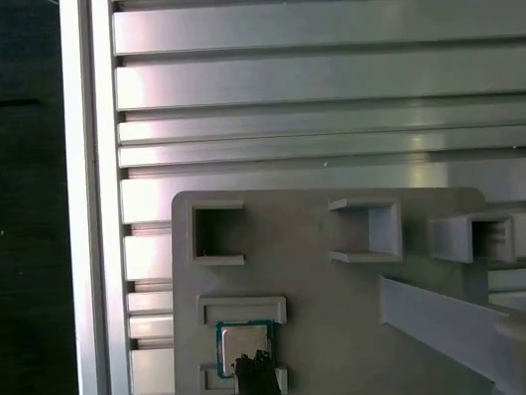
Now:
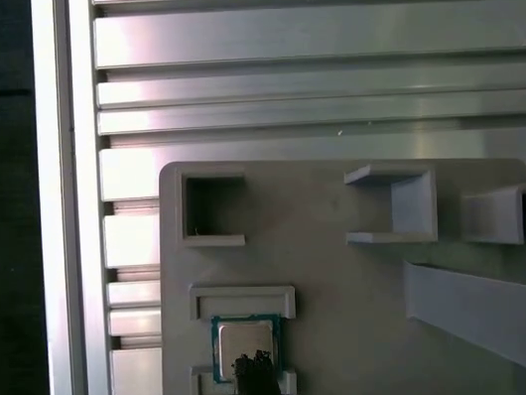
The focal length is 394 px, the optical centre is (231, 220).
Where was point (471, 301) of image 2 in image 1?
[426, 311]
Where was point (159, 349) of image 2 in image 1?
[171, 350]
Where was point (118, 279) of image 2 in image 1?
[136, 290]
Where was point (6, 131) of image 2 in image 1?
[14, 139]
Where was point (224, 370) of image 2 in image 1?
[227, 368]
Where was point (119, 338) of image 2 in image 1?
[137, 340]
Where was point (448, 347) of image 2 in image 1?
[416, 348]
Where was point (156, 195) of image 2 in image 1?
[168, 218]
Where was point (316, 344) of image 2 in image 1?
[304, 345]
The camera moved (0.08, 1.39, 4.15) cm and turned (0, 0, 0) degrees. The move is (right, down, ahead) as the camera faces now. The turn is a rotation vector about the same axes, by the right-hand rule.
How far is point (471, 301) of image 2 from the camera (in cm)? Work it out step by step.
Match in image 1: (426, 311)
Lens distortion: small
Without the rotation = (426, 311) rotated by (0, 0, 0) degrees = (426, 311)
Shift in x = 426 - 471 = -45 px
Pixels from centre = 426 - 231 = 195 px
Depth = (focal length * move right - pixels from centre * move ahead) / shift = (394 * 0.08 - 195 * 4.15) / (-45) = (31.52 - 809.25) / (-45) = -777.73 / (-45) = 17.3 cm
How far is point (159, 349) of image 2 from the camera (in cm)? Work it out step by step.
Match in image 1: (171, 350)
Lens distortion: small
Without the rotation = (171, 350) rotated by (0, 0, 0) degrees = (171, 350)
Shift in x = 171 - 159 = 12 px
Pixels from centre = 171 - 231 = -60 px
Depth = (focal length * move right - pixels from centre * move ahead) / shift = (394 * 0.08 - (-60) * 4.15) / 12 = (31.52 - (-249)) / 12 = 280.52 / 12 = 23.4 cm
